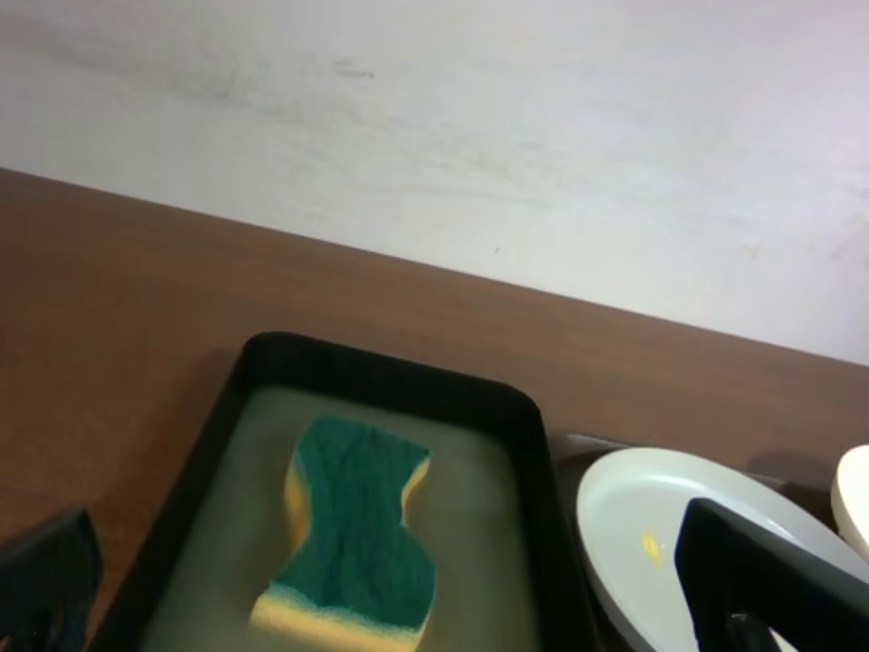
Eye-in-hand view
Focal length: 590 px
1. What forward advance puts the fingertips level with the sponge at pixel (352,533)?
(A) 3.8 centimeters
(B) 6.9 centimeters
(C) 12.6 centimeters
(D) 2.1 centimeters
C
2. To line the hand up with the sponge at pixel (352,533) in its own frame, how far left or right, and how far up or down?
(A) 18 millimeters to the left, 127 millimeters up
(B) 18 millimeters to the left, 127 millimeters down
B
